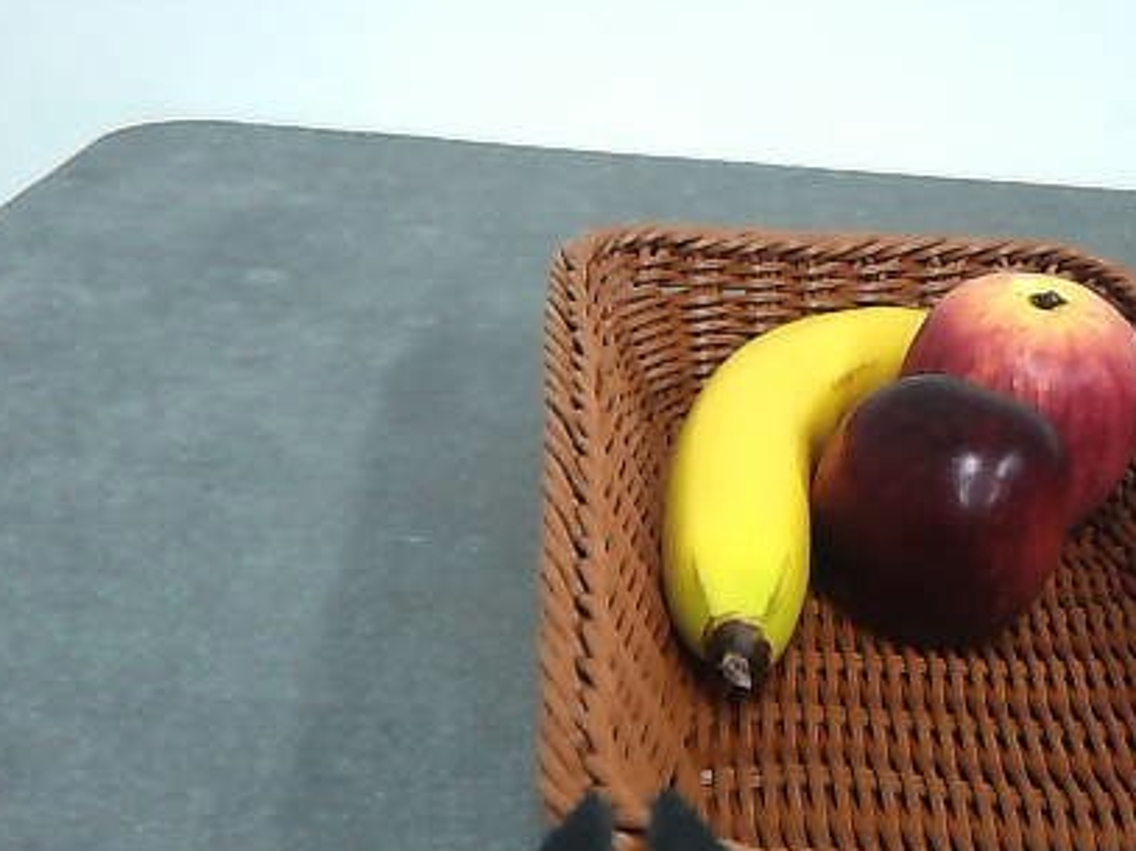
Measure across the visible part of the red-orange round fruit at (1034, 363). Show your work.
Physical size ≈ 6.7 cm
Opposite edges: (956, 288), (1131, 457)
Apparent size = √((1131 − 956)² + (457 − 288)²) = 243 px
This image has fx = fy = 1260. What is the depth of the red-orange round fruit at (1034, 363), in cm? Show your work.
Distance = focal length × physical size ÷ apparent size = 1260 × 6.7 ÷ 243 = 34.7 cm
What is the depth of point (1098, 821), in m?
0.283
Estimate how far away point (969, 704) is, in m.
0.313
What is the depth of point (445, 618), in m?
0.343
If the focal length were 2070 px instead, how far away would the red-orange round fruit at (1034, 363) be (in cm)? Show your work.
Distance = focal length × physical size ÷ apparent size = 2070 × 6.7 ÷ 243 = 57.1 cm
